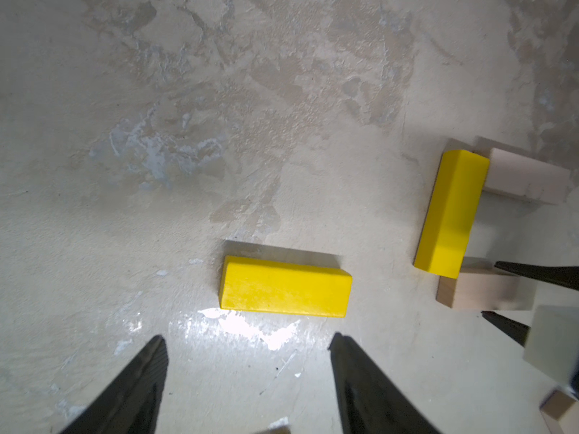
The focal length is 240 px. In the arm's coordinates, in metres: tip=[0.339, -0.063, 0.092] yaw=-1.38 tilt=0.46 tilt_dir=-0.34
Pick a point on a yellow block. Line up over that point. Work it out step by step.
Yellow block: pixel (271, 286)
Going straight down, the gripper lands at: (233, 288)
Error right in the picture ≈ 0.025 m
Error up in the picture ≈ -0.002 m
Picture right, in the arm's axes = (cos(yaw), sin(yaw)) = (cos(-1.38), sin(-1.38)) = (0.190, -0.982)
Picture up, in the arm's axes = (-sin(yaw), cos(yaw)) = (0.982, 0.190)
Move = error right × picture right + error up × picture up = 0.025 × (0.190, -0.982) + (-0.002) × (0.982, 0.190) = (0.003, -0.025) m
New position = tip + move = (0.339, -0.063) + (0.003, -0.025) = (0.342, -0.088) m
Length of the move = √(0.003² + (-0.025)²) = 0.025 m
Already lined up (within 0.02 m)? 0.025 ≥ 0.02, so no
